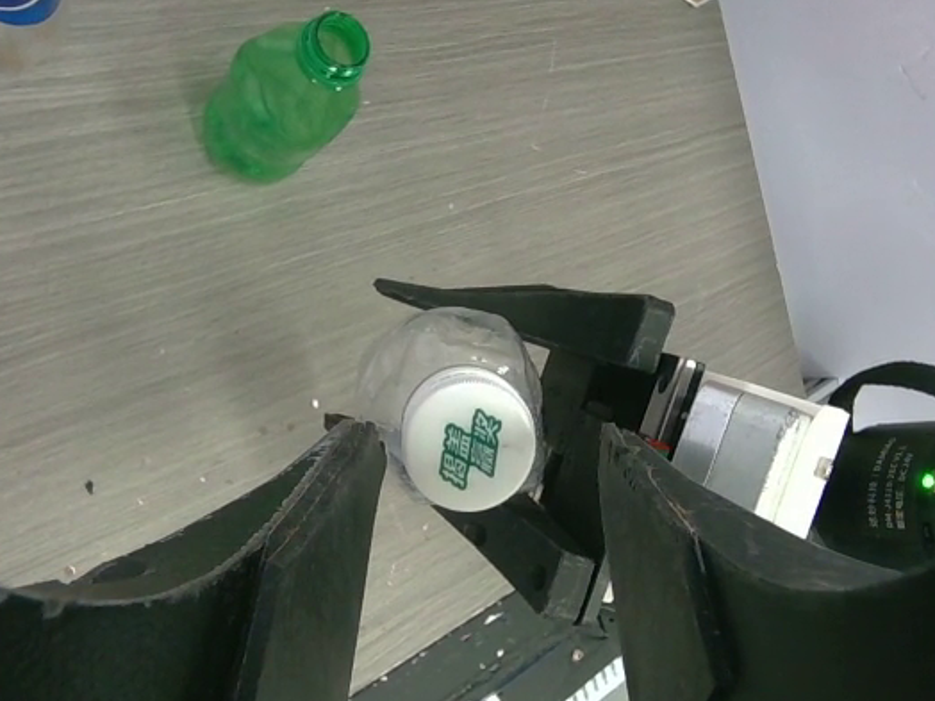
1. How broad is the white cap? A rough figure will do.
About 0.03 metres.
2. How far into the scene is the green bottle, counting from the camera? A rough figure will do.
About 0.33 metres.
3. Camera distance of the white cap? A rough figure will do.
About 0.15 metres.
